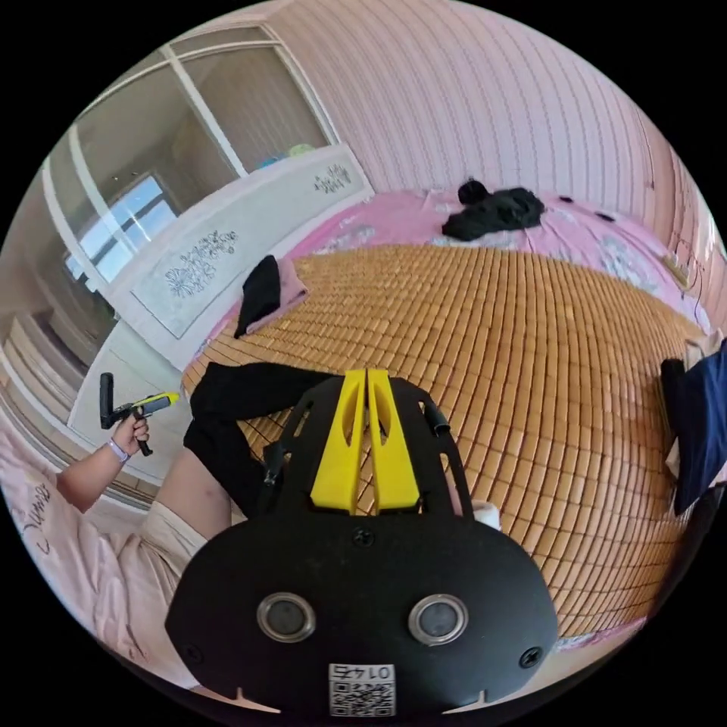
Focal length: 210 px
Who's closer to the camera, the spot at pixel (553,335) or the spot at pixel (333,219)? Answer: the spot at pixel (553,335)
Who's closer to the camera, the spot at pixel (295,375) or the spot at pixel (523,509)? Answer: the spot at pixel (523,509)
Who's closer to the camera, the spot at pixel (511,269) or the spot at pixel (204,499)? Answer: the spot at pixel (204,499)
